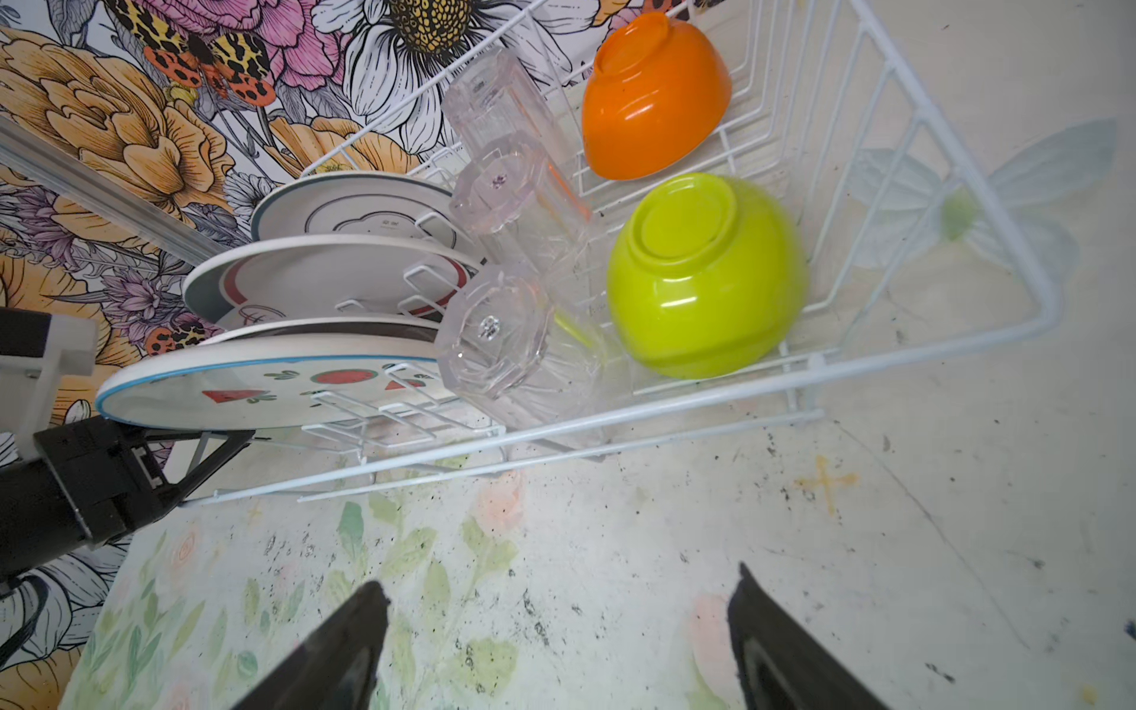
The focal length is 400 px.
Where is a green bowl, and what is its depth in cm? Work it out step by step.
Pixel: (707, 277)
Edges: (676, 178), (732, 371)
Size in the image = sqrt((732 - 676)**2 + (371 - 178)**2) = 201 px
Actual size ~ 8.9 cm
Depth = focal length * actual size / size in the image = 400 * 8.9 / 201 = 17.7 cm
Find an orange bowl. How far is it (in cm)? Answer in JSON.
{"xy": [651, 92], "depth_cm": 25.7}
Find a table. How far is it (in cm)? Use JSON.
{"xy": [614, 522], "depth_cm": 24.2}
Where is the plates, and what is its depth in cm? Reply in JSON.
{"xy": [264, 394], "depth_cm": 22.8}
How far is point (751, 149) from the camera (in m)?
0.29
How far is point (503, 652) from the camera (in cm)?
24.5
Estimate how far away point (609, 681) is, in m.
0.21
